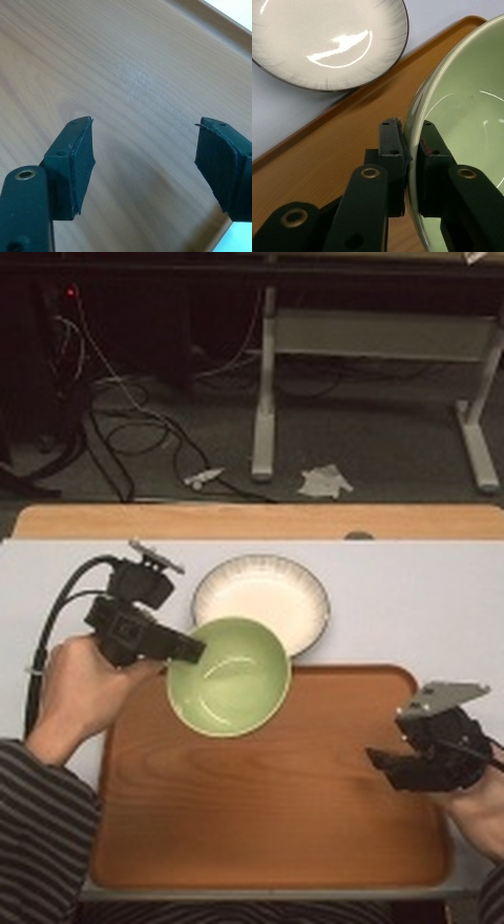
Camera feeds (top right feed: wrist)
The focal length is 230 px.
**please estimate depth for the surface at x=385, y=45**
26.5 cm.

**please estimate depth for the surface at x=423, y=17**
30.3 cm.

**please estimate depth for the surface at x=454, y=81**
15.1 cm.

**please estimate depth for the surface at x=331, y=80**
23.9 cm.

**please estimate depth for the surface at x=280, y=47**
23.9 cm.

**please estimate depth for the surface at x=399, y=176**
7.7 cm.

